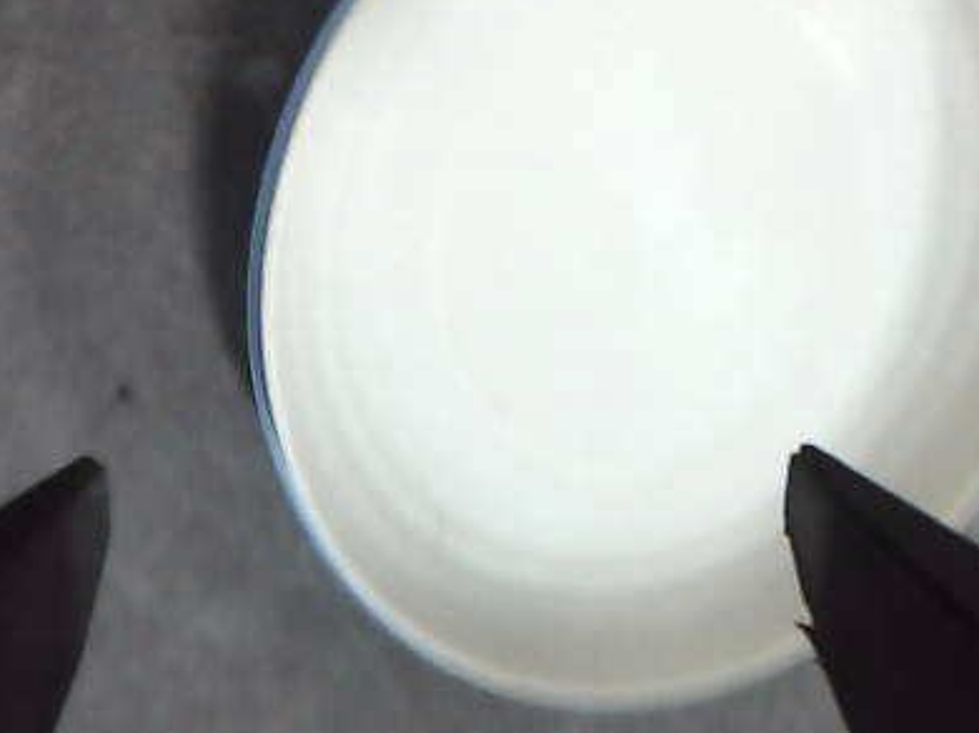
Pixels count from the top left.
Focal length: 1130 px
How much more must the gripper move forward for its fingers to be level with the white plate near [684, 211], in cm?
about 13.9 cm
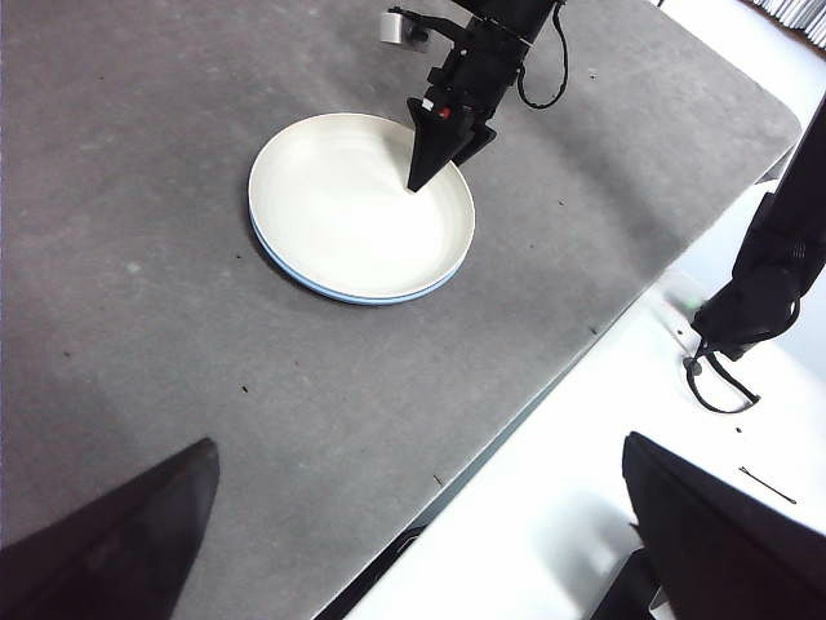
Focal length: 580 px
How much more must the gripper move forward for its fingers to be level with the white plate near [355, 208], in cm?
about 44.1 cm
